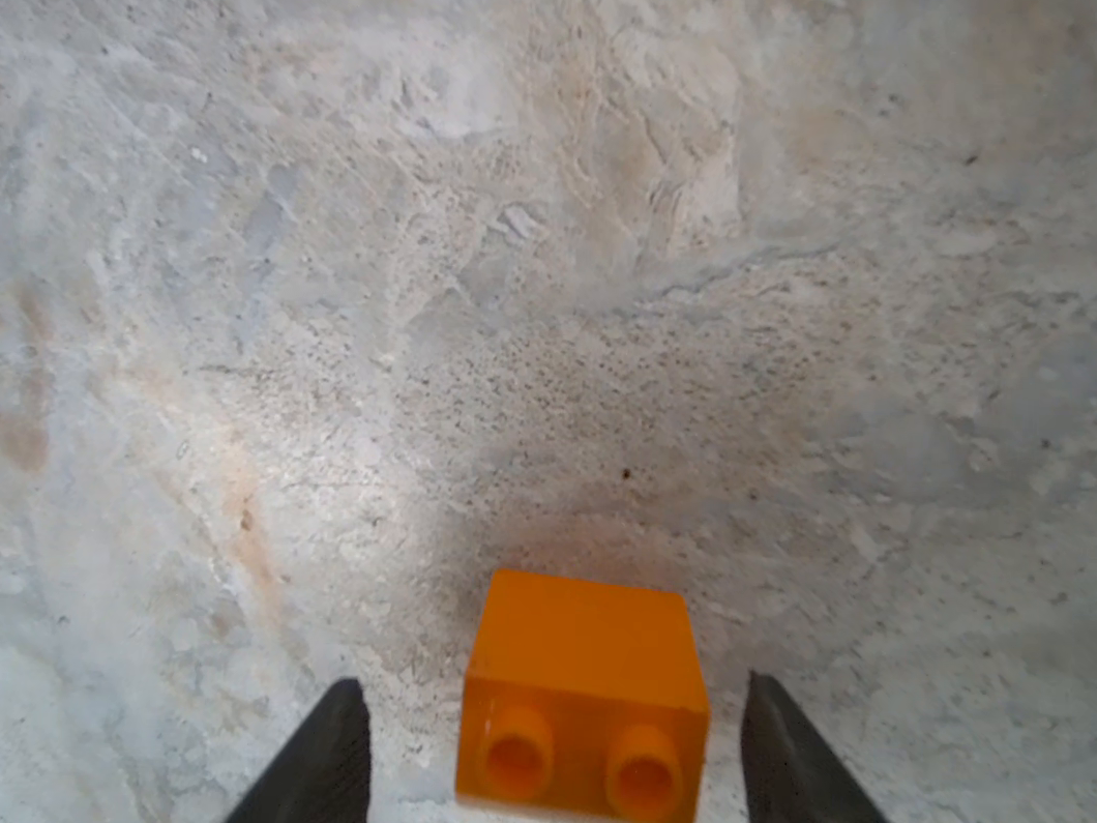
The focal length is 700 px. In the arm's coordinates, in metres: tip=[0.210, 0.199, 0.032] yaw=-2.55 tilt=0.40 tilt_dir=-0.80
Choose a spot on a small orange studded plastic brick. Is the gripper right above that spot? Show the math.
Small orange studded plastic brick: pixel (586, 691)
Going straight down, the gripper lands at: (549, 711)
Gap right in the image ≈ 0.006 m
Gap up in the image ≈ 0.005 m
Image right, in the arm's axes = (cos(yaw), sin(yaw)) = (cos(-2.55), sin(-2.55)) = (-0.830, -0.558)
Image up, in the arm's axes = (-sin(yaw), cos(yaw)) = (0.558, -0.830)
Move = gap right × image right + gap up × image up = 0.006 × (-0.830, -0.558) + 0.005 × (0.558, -0.830) = (-0.002, -0.007) m
New position = tip + move = (0.210, 0.199) + (-0.002, -0.007) = (0.208, 0.192) m
Distance to move = √((-0.002)² + (-0.007)²) = 0.007 m
Lined up (within 0.02 m)? 0.007 < 0.02, so yes
